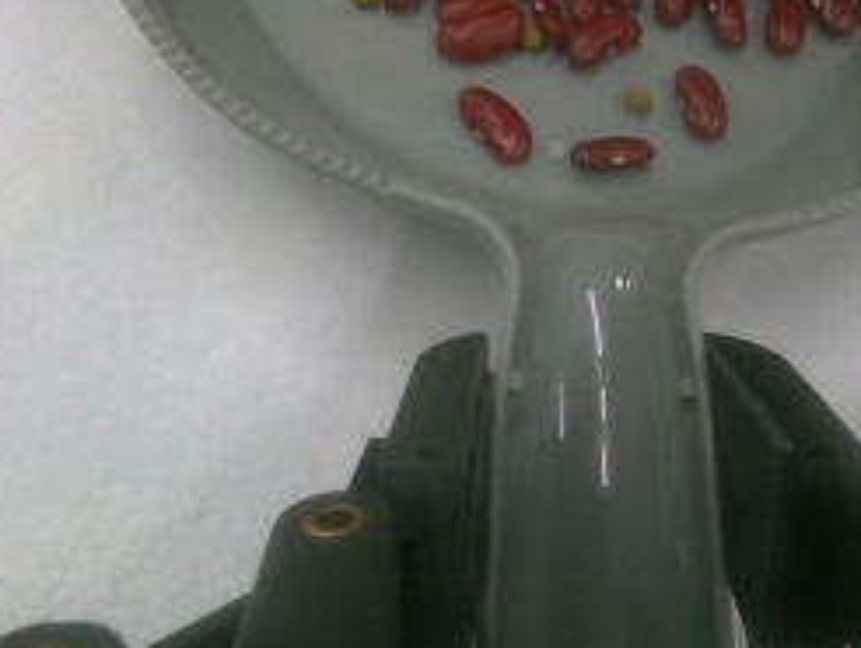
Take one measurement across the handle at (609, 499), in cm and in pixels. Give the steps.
Real size ≈ 2.4 cm
Endpoints: (491, 499), (712, 499)
Size in pixels = 712 - 491 = 221 px
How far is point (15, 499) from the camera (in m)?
0.121
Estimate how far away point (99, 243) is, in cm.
13.4
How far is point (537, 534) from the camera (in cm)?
8.0
